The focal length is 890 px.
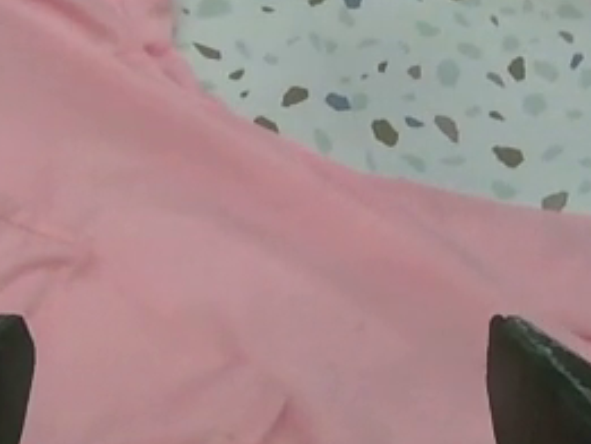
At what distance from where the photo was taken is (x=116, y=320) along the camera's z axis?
0.426 metres

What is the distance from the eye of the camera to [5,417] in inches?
5.37

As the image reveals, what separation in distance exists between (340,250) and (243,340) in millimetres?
74

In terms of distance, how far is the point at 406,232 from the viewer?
48.1cm

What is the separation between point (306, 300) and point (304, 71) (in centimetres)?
14.5

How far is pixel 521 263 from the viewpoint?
492mm

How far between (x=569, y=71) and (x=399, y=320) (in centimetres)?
22.2

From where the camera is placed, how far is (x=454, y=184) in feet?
1.665

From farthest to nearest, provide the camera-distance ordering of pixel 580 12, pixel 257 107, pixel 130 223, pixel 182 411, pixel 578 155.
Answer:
pixel 580 12 > pixel 578 155 > pixel 257 107 > pixel 130 223 > pixel 182 411

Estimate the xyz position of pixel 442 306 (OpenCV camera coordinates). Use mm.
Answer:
(78, 45, 469)

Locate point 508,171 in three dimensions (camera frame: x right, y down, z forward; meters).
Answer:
(0.126, -0.030, 0.520)

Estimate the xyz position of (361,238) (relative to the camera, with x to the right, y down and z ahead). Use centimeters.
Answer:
(3.5, 0.9, 47.4)

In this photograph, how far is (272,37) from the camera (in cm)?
52.6

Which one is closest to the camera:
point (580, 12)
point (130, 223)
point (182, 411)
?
point (182, 411)

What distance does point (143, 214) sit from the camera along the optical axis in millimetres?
453

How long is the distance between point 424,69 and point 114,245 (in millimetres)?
223

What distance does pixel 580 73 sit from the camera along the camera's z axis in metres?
0.569

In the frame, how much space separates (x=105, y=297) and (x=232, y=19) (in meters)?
0.192

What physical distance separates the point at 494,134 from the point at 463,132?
0.067ft

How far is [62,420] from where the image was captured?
0.400 metres

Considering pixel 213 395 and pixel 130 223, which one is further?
pixel 130 223

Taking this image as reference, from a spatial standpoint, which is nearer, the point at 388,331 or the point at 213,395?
the point at 213,395

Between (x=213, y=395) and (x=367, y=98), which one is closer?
(x=213, y=395)
